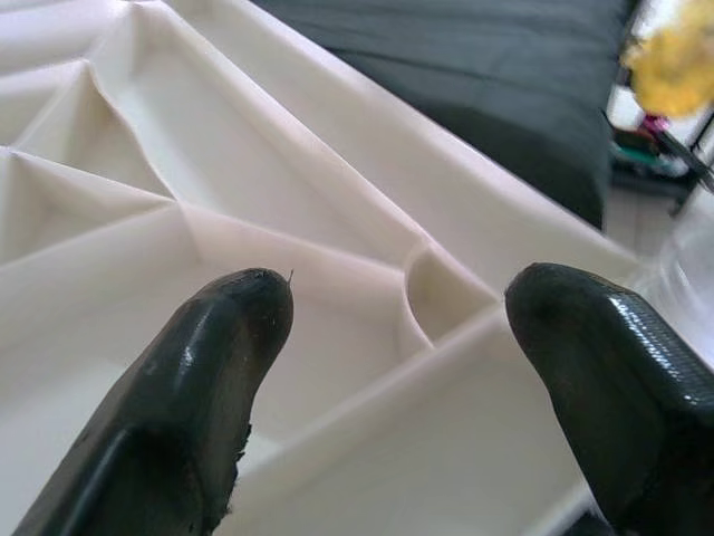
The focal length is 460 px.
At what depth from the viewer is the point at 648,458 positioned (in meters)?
0.060

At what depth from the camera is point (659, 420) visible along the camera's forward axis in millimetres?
58

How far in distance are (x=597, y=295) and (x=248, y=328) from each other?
60mm

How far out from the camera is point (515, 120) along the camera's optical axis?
0.918 ft

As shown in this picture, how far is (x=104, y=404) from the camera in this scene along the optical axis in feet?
0.198

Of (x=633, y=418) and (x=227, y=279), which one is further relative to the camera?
(x=227, y=279)

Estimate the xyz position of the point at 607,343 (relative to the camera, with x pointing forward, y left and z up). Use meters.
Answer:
(0.068, -0.037, -0.012)

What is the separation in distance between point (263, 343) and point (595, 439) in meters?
0.060

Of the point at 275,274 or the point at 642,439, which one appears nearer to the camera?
the point at 642,439

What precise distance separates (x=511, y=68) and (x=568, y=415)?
0.309 m

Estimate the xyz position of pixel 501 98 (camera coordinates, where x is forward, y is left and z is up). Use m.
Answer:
(0.299, -0.093, 0.111)

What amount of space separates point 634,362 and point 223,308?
62mm

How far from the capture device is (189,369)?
0.202 ft

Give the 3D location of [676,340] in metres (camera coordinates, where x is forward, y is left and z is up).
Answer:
(0.065, -0.046, -0.011)

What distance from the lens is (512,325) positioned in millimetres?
103

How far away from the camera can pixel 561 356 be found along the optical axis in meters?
0.082

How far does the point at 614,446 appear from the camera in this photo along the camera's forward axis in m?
0.066

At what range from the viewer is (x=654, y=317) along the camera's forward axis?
6.9 centimetres

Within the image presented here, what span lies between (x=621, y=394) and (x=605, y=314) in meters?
0.012
